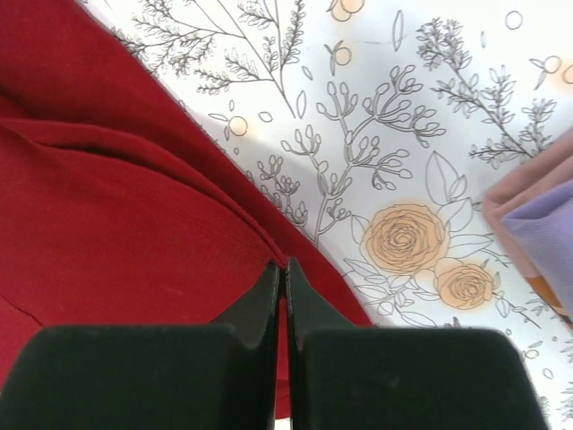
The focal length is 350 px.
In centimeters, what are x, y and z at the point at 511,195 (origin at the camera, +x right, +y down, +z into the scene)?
(9.3, -1.0, 14.4)

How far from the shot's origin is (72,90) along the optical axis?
164mm

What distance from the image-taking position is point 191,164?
172 mm

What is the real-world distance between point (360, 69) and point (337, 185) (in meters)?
0.052

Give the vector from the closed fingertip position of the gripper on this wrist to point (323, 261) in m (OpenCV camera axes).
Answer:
(0.020, 0.002, 0.032)

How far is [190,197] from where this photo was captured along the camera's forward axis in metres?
0.176

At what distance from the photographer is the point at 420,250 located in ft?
0.570

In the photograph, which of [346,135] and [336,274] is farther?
[336,274]

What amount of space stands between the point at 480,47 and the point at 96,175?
0.601ft

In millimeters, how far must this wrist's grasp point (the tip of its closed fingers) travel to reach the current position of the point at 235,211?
43

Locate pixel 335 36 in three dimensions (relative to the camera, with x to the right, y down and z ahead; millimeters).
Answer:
(20, -74, 142)

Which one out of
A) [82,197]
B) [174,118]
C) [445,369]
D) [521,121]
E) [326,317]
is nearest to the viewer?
[445,369]

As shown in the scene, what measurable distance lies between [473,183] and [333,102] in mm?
72

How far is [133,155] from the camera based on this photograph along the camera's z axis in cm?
17.0

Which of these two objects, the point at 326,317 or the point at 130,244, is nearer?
the point at 326,317

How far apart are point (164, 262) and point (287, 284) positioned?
0.352 feet

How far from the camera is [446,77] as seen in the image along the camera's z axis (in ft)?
0.465

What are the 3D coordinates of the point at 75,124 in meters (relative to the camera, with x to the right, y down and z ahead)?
(-0.101, -0.045, 0.166)

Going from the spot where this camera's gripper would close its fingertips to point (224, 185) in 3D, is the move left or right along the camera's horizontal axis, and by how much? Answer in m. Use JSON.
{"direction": "left", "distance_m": 0.029}

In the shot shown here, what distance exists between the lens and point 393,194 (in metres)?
0.165

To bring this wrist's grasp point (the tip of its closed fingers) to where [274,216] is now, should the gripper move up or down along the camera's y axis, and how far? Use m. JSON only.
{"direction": "up", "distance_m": 0.021}

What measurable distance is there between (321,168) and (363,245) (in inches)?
1.75

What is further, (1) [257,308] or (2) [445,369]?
(1) [257,308]

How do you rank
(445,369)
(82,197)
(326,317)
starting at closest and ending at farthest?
(445,369) → (326,317) → (82,197)

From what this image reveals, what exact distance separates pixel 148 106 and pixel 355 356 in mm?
163

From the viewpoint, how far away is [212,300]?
0.660 feet

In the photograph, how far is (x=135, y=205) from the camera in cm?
18.3
